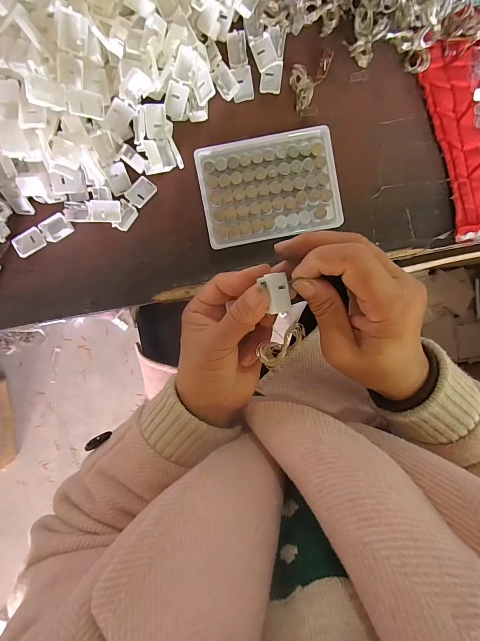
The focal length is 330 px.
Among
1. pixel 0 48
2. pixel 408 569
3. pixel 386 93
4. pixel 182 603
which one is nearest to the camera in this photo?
pixel 408 569

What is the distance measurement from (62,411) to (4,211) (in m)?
0.96

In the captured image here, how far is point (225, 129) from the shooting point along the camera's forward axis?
0.33 m

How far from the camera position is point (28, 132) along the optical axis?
0.886 ft

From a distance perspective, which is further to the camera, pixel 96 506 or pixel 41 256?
pixel 41 256

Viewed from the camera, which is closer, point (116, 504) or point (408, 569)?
point (408, 569)

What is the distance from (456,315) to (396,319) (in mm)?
915

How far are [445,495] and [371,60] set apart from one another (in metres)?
0.38

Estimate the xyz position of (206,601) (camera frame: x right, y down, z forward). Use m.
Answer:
(-0.017, 0.143, 0.167)

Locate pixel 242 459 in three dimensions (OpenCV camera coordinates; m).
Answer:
(0.002, 0.107, 0.253)

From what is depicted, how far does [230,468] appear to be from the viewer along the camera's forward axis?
243mm

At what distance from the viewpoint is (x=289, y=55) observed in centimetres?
31.8

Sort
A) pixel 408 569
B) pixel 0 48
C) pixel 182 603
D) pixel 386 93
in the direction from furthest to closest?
pixel 386 93, pixel 0 48, pixel 182 603, pixel 408 569

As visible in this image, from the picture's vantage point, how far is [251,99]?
1.050 ft

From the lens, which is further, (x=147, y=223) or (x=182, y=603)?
(x=147, y=223)

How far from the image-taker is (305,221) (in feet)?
1.05

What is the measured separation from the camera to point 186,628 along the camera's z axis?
0.523 feet

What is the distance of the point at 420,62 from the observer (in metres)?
0.31

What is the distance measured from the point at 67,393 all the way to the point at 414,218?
43.79 inches

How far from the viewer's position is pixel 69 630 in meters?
0.17

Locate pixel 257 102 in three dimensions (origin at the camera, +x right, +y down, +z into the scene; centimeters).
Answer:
(1.7, -21.2, 32.1)

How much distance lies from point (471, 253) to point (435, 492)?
48.7cm

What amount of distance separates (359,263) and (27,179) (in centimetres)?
29.6
